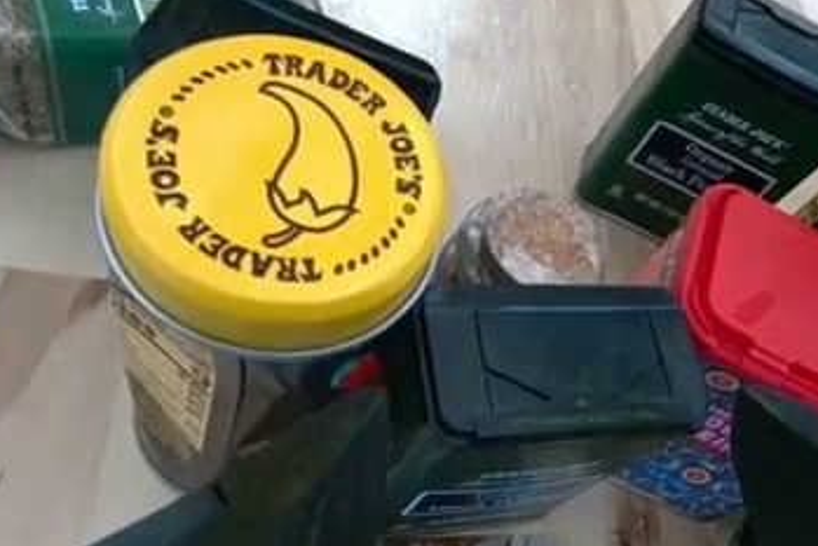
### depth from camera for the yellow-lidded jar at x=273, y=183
It's roughly 10.6cm from the lens.

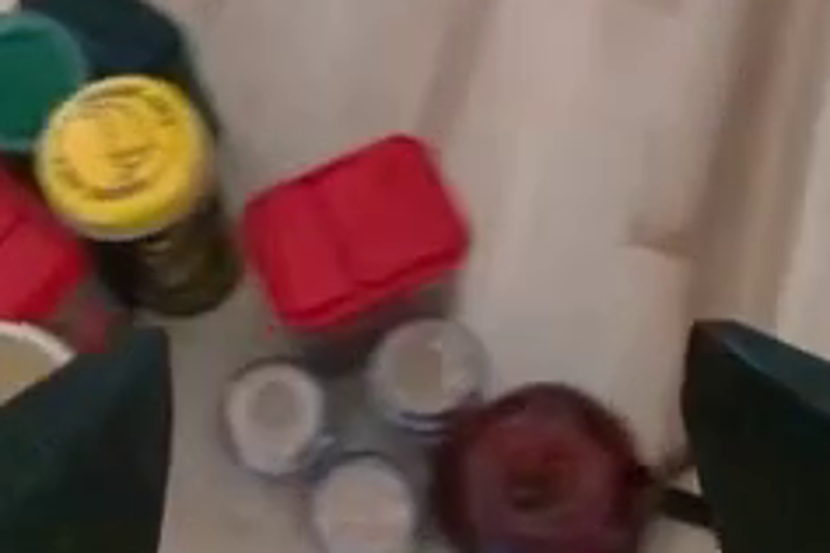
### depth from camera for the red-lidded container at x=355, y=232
It's roughly 35.1cm from the lens.

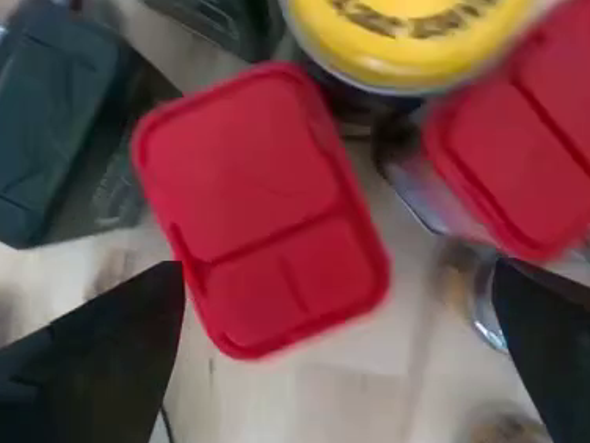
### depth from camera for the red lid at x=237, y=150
It's roughly 12.2cm from the lens.

